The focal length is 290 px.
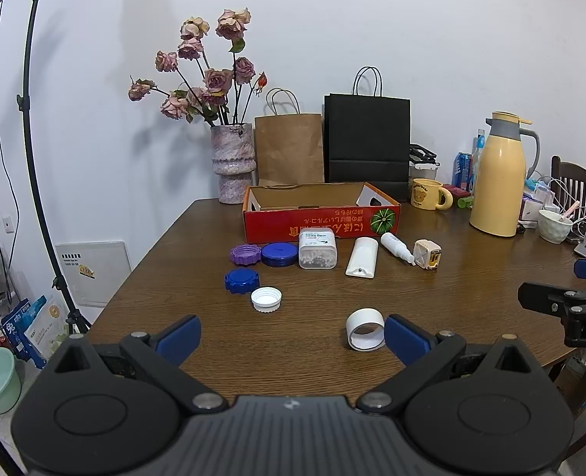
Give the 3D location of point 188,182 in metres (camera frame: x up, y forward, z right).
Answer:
(0.195, 0.949, -0.366)

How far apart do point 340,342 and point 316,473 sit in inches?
11.95

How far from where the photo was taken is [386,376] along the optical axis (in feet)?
0.884

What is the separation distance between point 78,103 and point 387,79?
3.756ft

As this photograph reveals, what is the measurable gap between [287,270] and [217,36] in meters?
0.800

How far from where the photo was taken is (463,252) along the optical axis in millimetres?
531

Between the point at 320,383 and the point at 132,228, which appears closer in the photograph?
the point at 320,383

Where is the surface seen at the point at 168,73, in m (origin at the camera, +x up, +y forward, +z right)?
(0.556, 0.791, -0.418)

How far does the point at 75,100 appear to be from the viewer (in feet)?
2.570

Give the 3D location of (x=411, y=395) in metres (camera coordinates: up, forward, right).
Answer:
(-0.039, 0.059, 0.029)

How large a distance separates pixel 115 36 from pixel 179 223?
2.555 ft

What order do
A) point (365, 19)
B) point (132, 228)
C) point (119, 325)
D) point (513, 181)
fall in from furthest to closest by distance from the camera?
point (132, 228), point (365, 19), point (513, 181), point (119, 325)

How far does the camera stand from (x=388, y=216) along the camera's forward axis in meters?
0.593

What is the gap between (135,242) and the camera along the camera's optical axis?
1027 mm

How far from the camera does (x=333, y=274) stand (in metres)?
0.471

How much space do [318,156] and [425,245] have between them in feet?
1.629

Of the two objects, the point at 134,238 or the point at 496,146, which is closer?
the point at 496,146

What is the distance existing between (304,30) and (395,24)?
0.318 metres

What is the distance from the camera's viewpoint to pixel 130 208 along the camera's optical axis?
38.31 inches

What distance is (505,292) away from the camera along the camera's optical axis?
1.267 ft

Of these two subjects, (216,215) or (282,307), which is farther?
(216,215)

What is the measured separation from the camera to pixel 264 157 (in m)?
0.879

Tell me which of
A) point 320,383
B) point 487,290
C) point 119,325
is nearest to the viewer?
point 320,383
